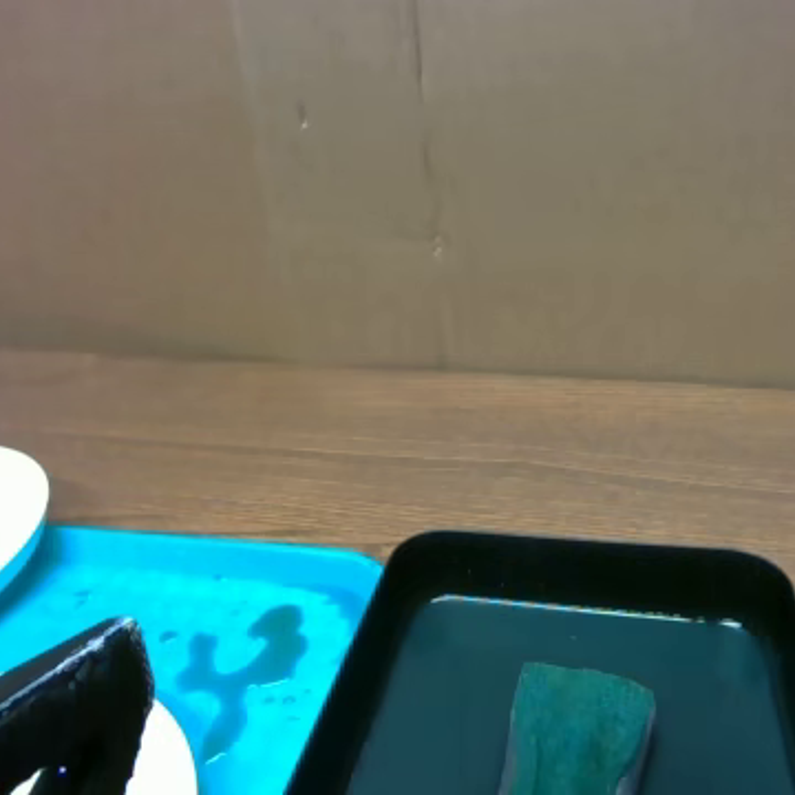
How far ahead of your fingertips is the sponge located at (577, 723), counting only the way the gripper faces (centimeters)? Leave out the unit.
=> 12.2
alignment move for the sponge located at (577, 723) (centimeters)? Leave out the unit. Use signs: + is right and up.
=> (3.3, -15.3)
